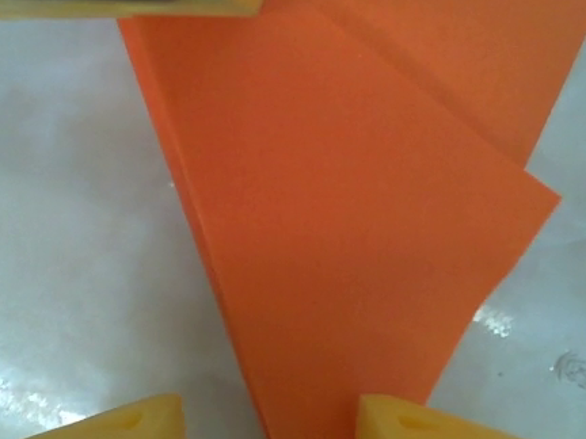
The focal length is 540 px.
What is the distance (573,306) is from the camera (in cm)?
11.1

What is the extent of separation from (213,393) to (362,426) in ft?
0.106

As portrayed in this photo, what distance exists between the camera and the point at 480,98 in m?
0.106

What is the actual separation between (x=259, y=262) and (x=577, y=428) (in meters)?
0.075

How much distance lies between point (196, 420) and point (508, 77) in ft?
0.301

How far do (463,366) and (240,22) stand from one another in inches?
3.19

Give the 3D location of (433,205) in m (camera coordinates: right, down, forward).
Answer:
(0.027, -0.003, 0.105)

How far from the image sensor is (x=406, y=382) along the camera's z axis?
10.6 centimetres

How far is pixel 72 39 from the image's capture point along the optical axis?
0.099 metres

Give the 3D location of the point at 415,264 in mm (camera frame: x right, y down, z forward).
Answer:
(24, 9, 105)

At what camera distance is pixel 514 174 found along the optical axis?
0.107 metres

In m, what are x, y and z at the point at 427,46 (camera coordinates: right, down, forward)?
(0.026, -0.034, 0.105)

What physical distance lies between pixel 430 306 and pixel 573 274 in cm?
3.1

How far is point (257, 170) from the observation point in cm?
10.2

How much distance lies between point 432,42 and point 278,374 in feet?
0.233

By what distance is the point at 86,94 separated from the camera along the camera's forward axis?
0.100 meters

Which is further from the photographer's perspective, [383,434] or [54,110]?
[54,110]

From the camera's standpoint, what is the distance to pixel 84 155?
3.95 inches

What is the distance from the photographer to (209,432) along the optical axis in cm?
10.5

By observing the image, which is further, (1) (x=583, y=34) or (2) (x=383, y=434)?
(1) (x=583, y=34)
